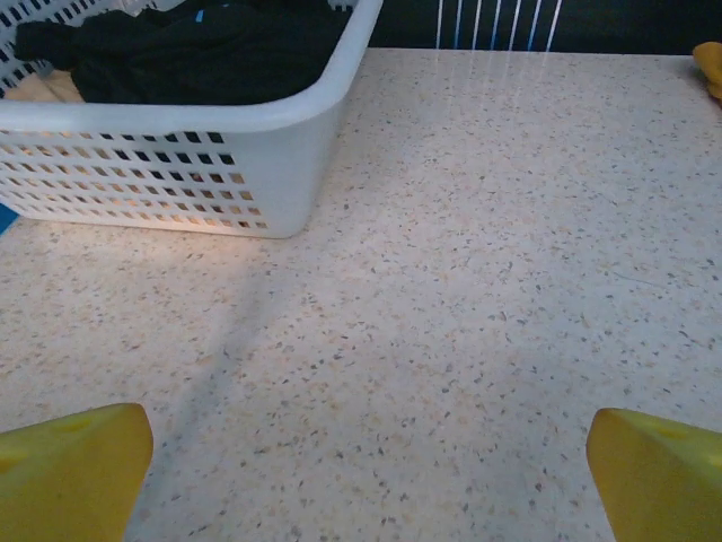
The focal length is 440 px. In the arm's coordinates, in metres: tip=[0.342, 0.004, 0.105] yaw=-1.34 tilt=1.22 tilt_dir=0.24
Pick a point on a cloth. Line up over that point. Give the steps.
Cloth: at (204, 51)
Where the gripper would land: (373, 535)
Error right in the image ≈ -0.098 m
Error up in the image ≈ 0.237 m
Image right, in the arm's axes = (cos(yaw), sin(yaw)) = (cos(-1.34), sin(-1.34)) = (0.229, -0.973)
Image up, in the arm's axes = (-sin(yaw), cos(yaw)) = (0.973, 0.229)
Move = error right · image right + error up · image up = -0.098 · (0.229, -0.973) + 0.237 · (0.973, 0.229) = (0.208, 0.150) m
Goal = tip + move = (0.342, 0.004) + (0.208, 0.150) = (0.550, 0.154) m
Distance to move = √(0.208² + 0.150²) = 0.256 m
Already lined up (within 0.02 m)? 0.256 ≥ 0.02, so no
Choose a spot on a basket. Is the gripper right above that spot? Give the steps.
Basket: at (234, 169)
Where the gripper would land: (373, 535)
Error right in the image ≈ -0.063 m
Error up in the image ≈ 0.132 m
Image right, in the arm's axes = (cos(yaw), sin(yaw)) = (cos(-1.34), sin(-1.34)) = (0.229, -0.973)
Image up, in the arm's axes = (-sin(yaw), cos(yaw)) = (0.973, 0.229)
Move = error right · image right + error up · image up = -0.063 · (0.229, -0.973) + 0.132 · (0.973, 0.229) = (0.114, 0.092) m
Goal = tip + move = (0.342, 0.004) + (0.114, 0.092) = (0.456, 0.096) m
Distance to move = √(0.114² + 0.092²) = 0.146 m
Lined up (within 0.02 m)? 0.146 ≥ 0.02, so no
